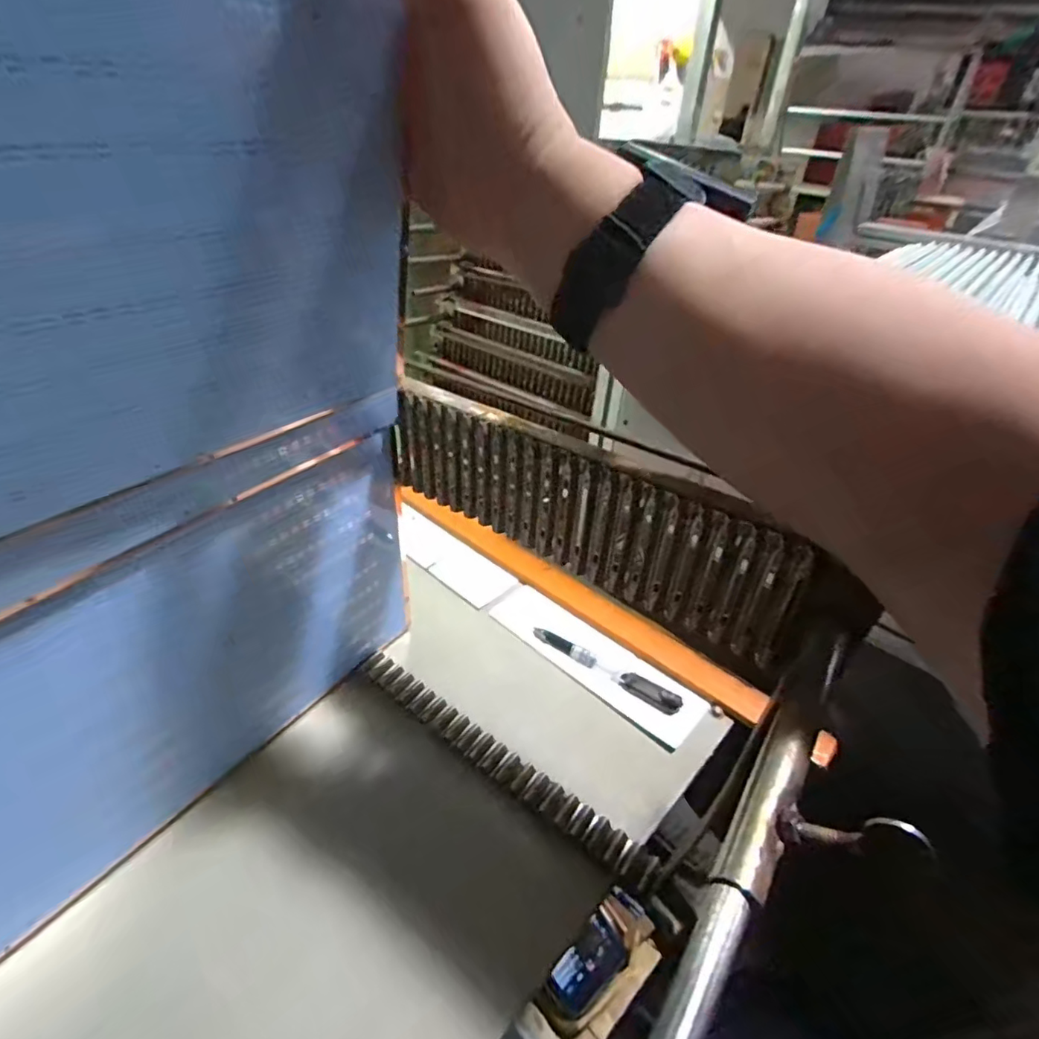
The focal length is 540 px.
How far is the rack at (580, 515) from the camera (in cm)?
33.1
